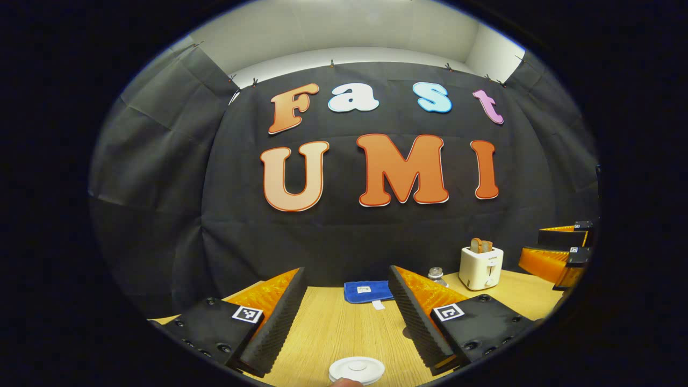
Seen from the camera, pixel <229, 148> lies further off than the blue cloth near <368, 291> by about 13.0 centimetres.
The distance between the lens and pixel <365, 313> is 41.9 centimetres.
The toaster near <481, 267> appears at a camera distance of 37.6 centimetres.
The camera is separated from pixel <393, 230> by 62.8 centimetres.
From where the picture was taken, pixel <459, 232> is about 54.6 centimetres away.
Pixel <310, 150> is at a depth of 68.2 centimetres.
